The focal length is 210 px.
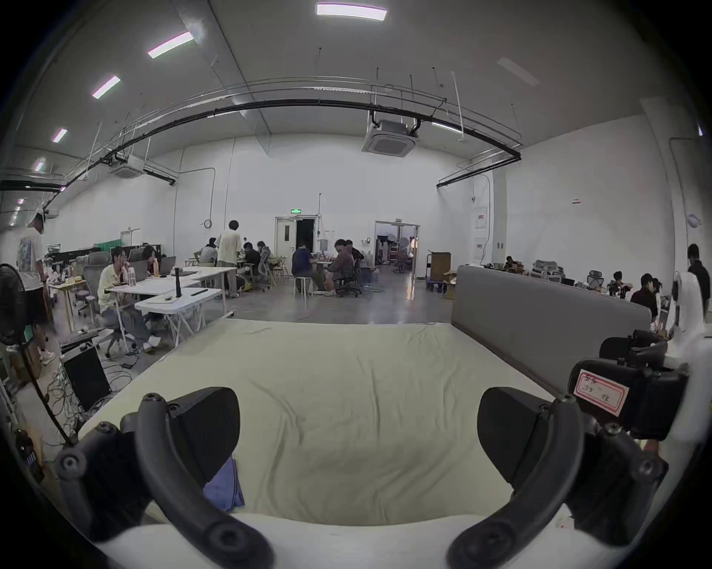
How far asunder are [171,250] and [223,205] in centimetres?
293.2

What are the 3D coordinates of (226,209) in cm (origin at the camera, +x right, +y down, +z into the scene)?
(-468.4, -273.8, 636.8)

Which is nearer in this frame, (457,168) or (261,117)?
(261,117)

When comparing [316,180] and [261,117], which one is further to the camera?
[316,180]

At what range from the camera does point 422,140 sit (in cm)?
629.2

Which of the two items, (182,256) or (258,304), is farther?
(182,256)

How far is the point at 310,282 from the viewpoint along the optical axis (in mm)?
4621

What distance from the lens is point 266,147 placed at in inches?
232.39

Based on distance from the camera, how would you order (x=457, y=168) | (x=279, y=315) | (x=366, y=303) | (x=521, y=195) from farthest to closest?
(x=457, y=168), (x=521, y=195), (x=366, y=303), (x=279, y=315)

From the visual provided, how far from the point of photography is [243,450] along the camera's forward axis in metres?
0.449

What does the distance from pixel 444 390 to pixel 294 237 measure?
6992 millimetres

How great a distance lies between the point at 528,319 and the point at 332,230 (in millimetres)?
6788

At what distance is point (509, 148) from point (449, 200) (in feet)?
13.385

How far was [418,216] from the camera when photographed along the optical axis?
7407mm

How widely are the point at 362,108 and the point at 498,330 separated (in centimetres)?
396.5

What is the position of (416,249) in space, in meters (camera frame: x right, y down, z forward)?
(2.243, -1.320, 7.638)

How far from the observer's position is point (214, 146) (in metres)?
5.768

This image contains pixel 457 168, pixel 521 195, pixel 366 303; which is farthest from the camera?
pixel 457 168

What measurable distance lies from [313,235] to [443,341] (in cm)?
643.0

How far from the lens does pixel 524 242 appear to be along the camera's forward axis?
18.820ft

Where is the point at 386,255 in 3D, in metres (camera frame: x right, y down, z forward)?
(1.192, -1.154, 8.101)

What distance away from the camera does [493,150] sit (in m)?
5.429

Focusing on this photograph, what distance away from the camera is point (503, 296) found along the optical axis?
1.081 meters
